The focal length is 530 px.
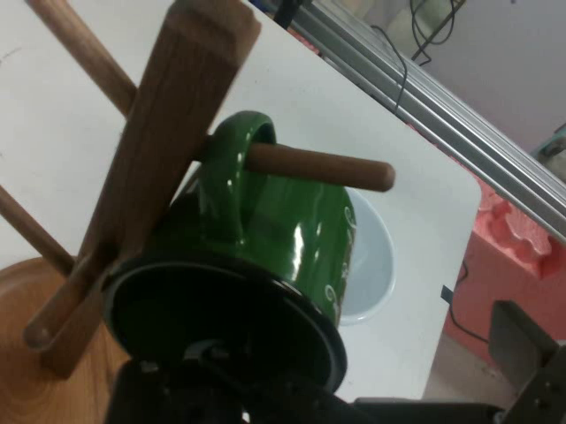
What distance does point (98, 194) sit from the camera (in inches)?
17.81

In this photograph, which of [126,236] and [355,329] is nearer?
[126,236]

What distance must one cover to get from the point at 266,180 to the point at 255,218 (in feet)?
0.06

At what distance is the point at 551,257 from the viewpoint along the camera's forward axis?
103.1 cm

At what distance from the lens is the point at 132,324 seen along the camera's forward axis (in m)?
0.20

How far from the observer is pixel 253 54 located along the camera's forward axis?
63.3 centimetres

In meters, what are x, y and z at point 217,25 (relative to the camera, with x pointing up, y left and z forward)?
(0.048, 0.017, 0.139)

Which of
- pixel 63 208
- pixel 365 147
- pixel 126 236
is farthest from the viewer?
pixel 365 147

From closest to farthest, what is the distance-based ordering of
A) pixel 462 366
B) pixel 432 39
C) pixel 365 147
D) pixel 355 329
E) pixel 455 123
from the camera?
pixel 355 329 < pixel 365 147 < pixel 455 123 < pixel 432 39 < pixel 462 366

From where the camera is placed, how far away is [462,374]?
1.22 m

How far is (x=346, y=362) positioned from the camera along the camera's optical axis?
184 millimetres

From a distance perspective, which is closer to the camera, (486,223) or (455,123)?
(455,123)

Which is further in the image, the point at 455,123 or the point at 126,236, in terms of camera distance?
the point at 455,123

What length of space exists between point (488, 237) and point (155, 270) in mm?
964

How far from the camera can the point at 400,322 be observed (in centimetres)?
51.9

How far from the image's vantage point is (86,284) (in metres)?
0.20

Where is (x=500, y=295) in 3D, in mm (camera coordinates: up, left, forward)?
(-171, -444, 1100)

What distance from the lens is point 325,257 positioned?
188mm

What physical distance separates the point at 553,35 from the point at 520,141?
7.77 inches

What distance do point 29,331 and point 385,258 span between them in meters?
0.35

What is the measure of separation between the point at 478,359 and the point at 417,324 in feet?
2.73

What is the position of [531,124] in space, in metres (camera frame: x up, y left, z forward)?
(0.158, -0.450, 0.979)

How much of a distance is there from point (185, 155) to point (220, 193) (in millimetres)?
22
